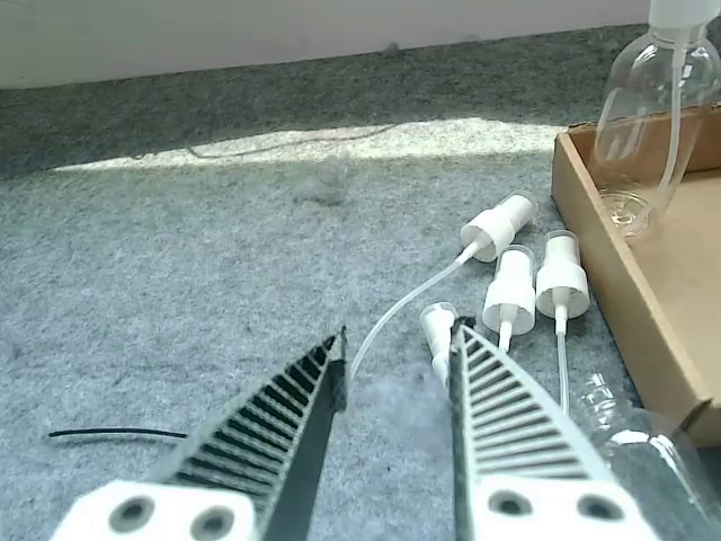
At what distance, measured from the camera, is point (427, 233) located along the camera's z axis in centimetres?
28.4

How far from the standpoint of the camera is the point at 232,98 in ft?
1.33

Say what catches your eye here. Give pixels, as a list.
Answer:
- thin black cable (114, 431)

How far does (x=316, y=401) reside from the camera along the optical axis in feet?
0.36

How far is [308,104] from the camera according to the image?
0.39 m

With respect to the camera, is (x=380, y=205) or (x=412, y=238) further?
(x=380, y=205)

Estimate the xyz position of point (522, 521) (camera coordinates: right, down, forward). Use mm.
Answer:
(23, 35, 71)

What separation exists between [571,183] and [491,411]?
0.19 metres

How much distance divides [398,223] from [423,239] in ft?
0.06

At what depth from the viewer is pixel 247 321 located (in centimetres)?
26.4

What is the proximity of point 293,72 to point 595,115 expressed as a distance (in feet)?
0.77

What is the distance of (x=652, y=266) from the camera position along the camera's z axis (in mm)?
247

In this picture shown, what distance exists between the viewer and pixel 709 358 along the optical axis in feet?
0.70

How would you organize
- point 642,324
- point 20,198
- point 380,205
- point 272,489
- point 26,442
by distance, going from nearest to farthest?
point 272,489
point 642,324
point 26,442
point 380,205
point 20,198

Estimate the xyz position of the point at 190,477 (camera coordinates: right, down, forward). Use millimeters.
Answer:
(-28, 34, 85)

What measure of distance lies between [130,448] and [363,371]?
0.359 feet

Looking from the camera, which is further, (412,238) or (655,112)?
(412,238)

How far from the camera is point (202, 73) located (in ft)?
1.44
